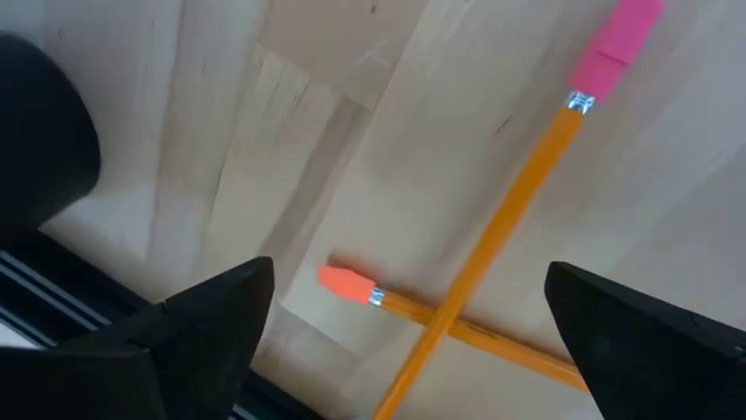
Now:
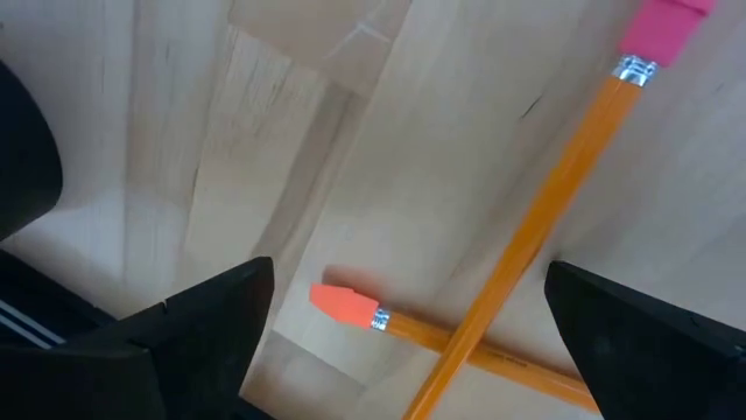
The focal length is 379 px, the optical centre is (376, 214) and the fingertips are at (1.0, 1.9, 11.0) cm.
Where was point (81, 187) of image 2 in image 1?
[117, 178]
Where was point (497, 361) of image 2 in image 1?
[472, 333]
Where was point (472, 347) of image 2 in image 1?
[451, 321]
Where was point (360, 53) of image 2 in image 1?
[368, 75]
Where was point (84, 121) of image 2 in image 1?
[125, 121]
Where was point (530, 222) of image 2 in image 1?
[500, 216]
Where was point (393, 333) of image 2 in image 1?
[386, 309]
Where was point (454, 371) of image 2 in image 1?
[435, 343]
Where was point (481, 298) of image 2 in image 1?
[461, 278]
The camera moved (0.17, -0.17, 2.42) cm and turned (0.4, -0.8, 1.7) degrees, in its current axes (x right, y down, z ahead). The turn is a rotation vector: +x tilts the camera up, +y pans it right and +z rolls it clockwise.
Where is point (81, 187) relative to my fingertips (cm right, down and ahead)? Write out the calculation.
In image 1: (117, 178)
Lens distortion: small
With the camera's turn undone = (117, 178) rotated by (-0.4, 0.8, -1.7) degrees = (124, 189)
Shift in x = 124 - 81 = 43 px
Pixels from centre = 124 - 376 = -252 px
Depth = (focal length * move right - pixels from centre * move ahead) / shift = (379 * 0.17 - (-252) * 2.42) / 43 = (64.43 - (-609.84)) / 43 = 674.27 / 43 = 15.7 cm
Right of the camera: about -12.4 cm
Down from the camera: about -1.1 cm
From the fingertips = (right, down, depth) - fingertips = (-12.4, -1.1, 15.7) - (1.0, 1.9, 11.0) = (-13.4, -3.0, 4.7) cm
Between the fingers? no
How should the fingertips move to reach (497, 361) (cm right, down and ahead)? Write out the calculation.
In image 1: (472, 333)
Lens distortion: small
With the camera's turn undone = (472, 333) rotated by (-0.4, 0.8, -1.7) degrees = (481, 333)
Shift in y = 333 - 361 = -28 px
Pixels from centre = 333 - 214 = 119 px
Depth = (focal length * move down - pixels from centre * move ahead) / shift = (379 * (-0.17) - 119 * 2.42) / (-28) = (-64.43 - 287.98) / (-28) = -352.41 / (-28) = 12.6 cm
Right of the camera = (x - centre x) * depth / focal length = (497 - 376) * 12.6 / 379 = 4.0 cm
Down from the camera = (y - centre y) * depth / focal length = (361 - 214) * 12.6 / 379 = 4.9 cm
From the fingertips = (right, down, depth) - fingertips = (4.0, 4.9, 12.6) - (1.0, 1.9, 11.0) = (3.0, 3.0, 1.6) cm
Between the fingers? no
